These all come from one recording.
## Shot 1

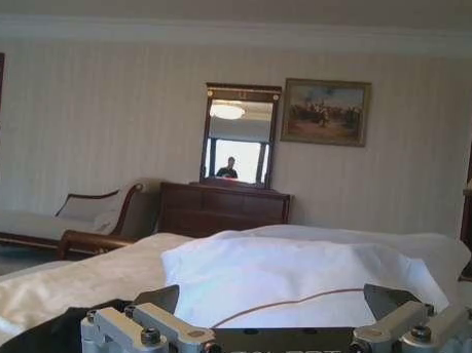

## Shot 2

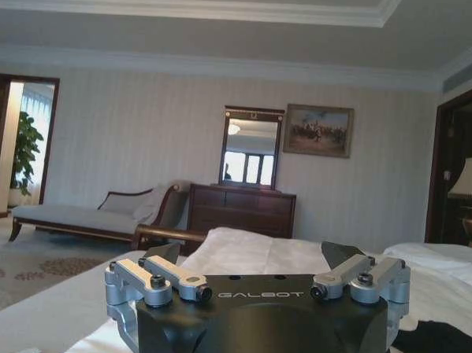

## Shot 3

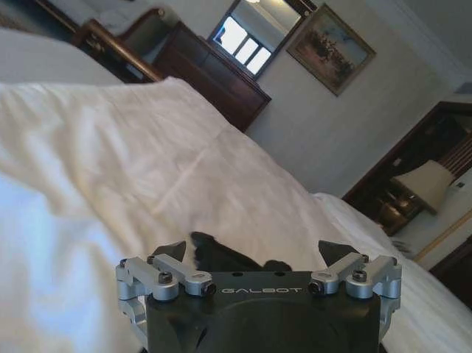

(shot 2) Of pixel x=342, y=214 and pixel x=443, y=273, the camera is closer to pixel x=443, y=273.
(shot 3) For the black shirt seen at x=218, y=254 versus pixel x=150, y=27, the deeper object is pixel x=150, y=27.
